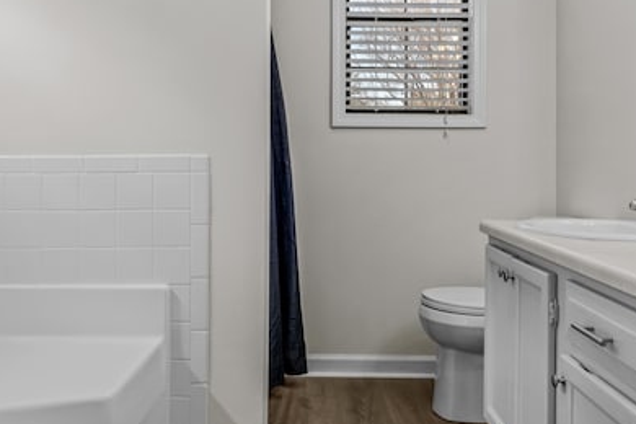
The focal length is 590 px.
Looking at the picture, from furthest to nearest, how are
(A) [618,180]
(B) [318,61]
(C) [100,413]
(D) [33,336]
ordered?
(B) [318,61] → (A) [618,180] → (D) [33,336] → (C) [100,413]

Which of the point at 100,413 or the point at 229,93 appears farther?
the point at 229,93

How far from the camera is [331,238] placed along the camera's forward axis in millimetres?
2848

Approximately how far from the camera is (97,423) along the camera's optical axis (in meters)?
1.27

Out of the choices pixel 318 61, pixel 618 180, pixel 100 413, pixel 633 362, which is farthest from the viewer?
pixel 318 61

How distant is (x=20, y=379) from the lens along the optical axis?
4.57 feet

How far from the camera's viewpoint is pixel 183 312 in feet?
5.91

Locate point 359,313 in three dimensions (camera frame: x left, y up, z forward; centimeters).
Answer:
(-20, -49, 286)

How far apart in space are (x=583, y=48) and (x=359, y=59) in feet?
3.22

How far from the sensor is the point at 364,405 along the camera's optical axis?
2505 mm

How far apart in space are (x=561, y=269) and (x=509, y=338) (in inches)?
18.0

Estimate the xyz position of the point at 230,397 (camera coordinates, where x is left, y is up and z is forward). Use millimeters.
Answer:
(269, -568, 1822)

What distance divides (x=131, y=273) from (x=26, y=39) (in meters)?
0.79

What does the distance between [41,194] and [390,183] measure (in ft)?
5.21

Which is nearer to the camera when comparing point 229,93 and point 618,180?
point 229,93

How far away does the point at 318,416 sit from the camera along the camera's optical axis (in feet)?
7.82

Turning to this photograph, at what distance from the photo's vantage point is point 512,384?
5.70 ft

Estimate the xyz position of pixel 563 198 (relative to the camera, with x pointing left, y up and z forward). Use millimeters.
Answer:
(-1139, 66, 2757)

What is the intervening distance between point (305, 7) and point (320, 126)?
1.87 feet

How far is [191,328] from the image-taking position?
5.92ft

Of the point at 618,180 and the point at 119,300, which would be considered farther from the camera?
the point at 618,180

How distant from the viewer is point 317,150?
9.24 ft

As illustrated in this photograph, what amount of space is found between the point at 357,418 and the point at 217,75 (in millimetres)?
1443
